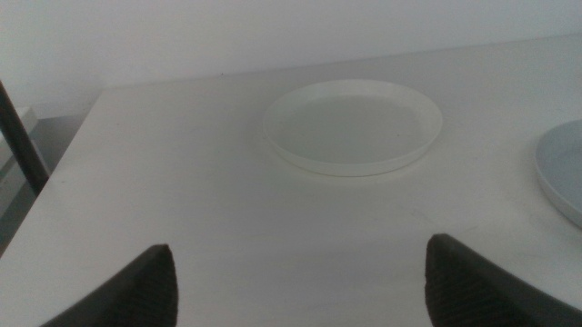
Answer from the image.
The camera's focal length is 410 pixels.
Input: How far should I advance the hand so its fingertips are level with the white bowl at pixel (x=352, y=127)?
a: 72.0 centimeters
b: 33.3 centimeters
c: 49.0 centimeters
d: 105.8 centimeters
Output: b
Input: Forward gap along the gripper's pointing direction between gripper tips and the dark thin pole?
a: 47.7 centimeters
b: 28.5 centimeters
Output: b
Input: can u tell if the white bowl at pixel (x=352, y=127) is left or right of gripper
a: left
b: right
Output: b
Input: How far laterally do the gripper fingers have to travel to be aligned with the dark thin pole?
a: 27.0 centimeters left
b: 27.0 centimeters right
Output: a
